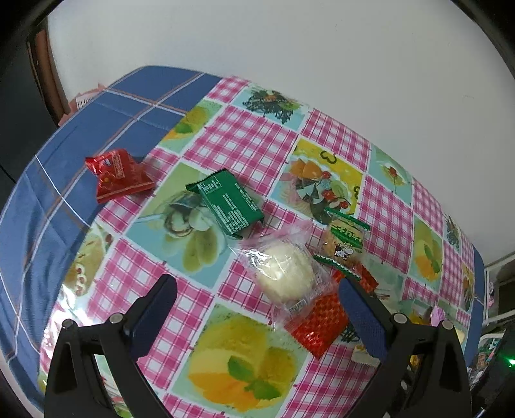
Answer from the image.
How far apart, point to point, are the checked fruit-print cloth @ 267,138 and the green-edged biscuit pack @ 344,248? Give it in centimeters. 18.2 cm.
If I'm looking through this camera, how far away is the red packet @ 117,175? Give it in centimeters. 17.6 cm.
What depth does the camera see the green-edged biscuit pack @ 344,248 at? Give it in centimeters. 20.0 cm.
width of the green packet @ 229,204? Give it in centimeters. 4.5 cm.
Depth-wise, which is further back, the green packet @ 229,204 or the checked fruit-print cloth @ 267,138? The checked fruit-print cloth.
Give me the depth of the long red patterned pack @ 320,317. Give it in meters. 0.185 m.
